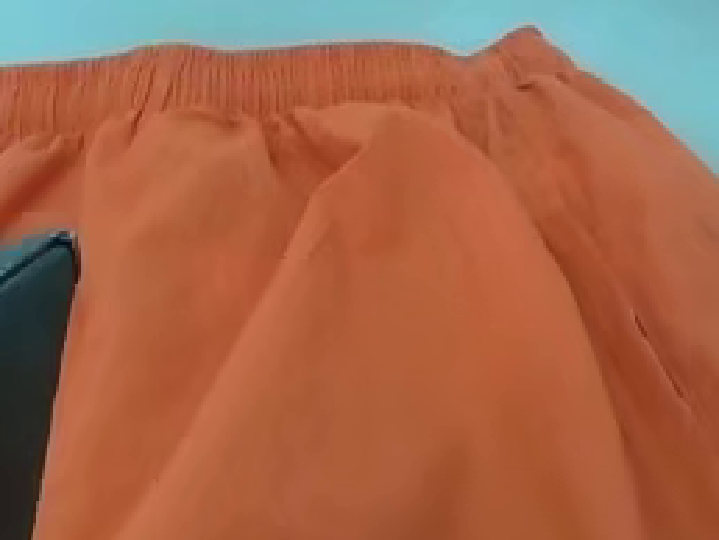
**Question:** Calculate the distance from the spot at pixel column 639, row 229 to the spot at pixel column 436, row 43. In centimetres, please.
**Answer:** About 13.8 cm.

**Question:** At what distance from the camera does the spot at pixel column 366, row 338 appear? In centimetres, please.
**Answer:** The spot at pixel column 366, row 338 sits about 27.7 cm away.

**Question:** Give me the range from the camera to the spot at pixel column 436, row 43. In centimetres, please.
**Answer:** Estimated at 39.7 cm.

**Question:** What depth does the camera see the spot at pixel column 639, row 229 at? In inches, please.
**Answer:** Somewhere near 11.3 in.

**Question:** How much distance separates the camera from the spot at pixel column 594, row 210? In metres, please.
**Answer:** I'd estimate 0.299 m.

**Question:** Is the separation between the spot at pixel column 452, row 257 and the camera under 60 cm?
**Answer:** Yes

